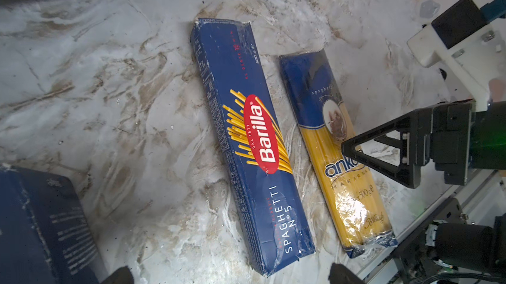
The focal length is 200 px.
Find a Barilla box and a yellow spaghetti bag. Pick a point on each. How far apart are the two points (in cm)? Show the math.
Barilla box: at (277, 237), depth ≈ 20.6 cm
Yellow spaghetti bag: at (352, 197), depth ≈ 26.7 cm
Difference across the image ≈ 11.8 cm
Depth difference = 26.7 - 20.6 = 6.1 cm
Straight-line distance = √(difference across the image² + depth difference²) = √(11.8² + 6.1²) = 13.3 cm
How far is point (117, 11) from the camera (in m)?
0.220
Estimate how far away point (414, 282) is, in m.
0.306
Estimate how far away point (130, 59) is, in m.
0.217
